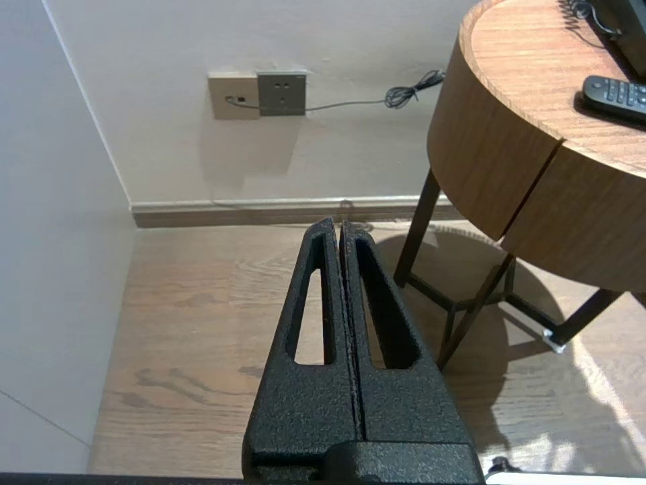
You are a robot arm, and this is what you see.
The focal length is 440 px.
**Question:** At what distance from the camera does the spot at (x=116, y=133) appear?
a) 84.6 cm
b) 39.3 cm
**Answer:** a

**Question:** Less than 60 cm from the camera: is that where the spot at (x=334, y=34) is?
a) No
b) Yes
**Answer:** a

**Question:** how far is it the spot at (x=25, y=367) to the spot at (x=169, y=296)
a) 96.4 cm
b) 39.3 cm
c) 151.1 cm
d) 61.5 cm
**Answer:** b

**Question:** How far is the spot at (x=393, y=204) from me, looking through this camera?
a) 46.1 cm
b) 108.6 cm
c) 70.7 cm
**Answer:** b

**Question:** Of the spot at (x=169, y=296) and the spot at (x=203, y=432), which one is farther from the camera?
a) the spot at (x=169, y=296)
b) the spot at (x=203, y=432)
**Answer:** a

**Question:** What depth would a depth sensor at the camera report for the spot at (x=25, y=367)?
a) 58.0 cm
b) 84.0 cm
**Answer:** a

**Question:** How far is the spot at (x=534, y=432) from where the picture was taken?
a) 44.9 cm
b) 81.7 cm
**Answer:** b

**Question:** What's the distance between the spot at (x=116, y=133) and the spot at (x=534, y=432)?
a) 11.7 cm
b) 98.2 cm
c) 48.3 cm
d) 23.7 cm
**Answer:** b

